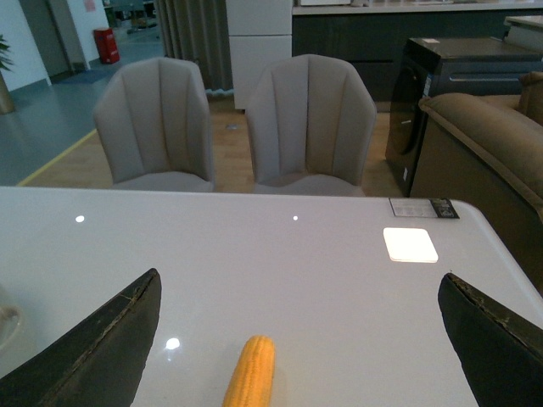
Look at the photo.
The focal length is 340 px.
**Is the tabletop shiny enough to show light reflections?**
Yes, bright spots show on it

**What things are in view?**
Table, corn, two chairs, brown sofa, cabinets, black appliance, red bin-like object

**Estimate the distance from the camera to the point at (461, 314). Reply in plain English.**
The distance between the camera and the point at (461, 314) comes out to 0.089 metres.

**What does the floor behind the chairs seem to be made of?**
Wood or wood-look planks

